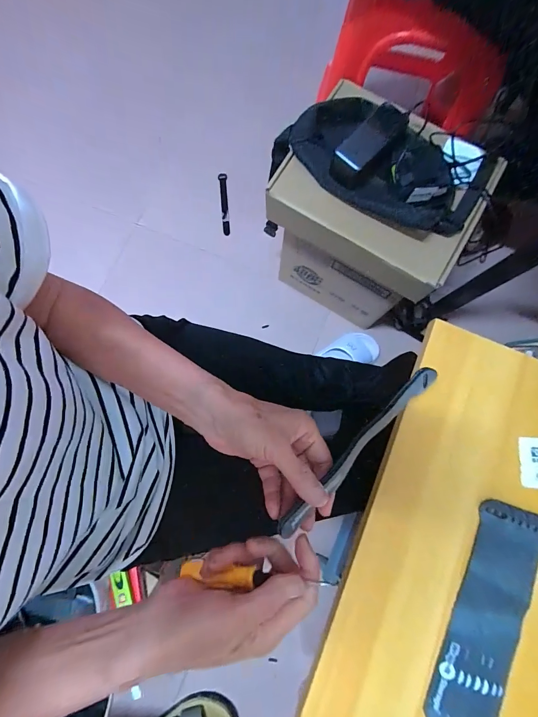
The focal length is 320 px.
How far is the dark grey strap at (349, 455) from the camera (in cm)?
27.6
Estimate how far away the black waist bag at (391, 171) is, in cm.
51.8
